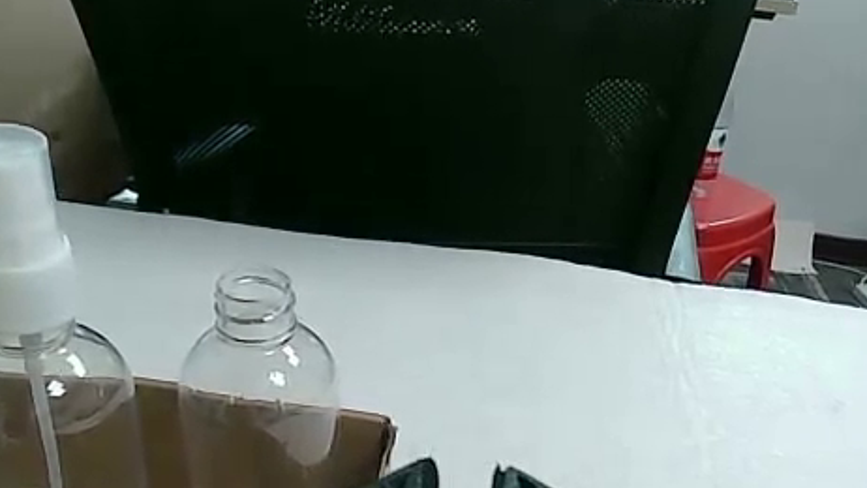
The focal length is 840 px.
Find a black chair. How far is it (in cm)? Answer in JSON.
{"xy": [415, 74], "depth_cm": 59.0}
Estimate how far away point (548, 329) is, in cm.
44.9
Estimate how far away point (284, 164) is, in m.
0.666
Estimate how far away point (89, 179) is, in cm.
166.4
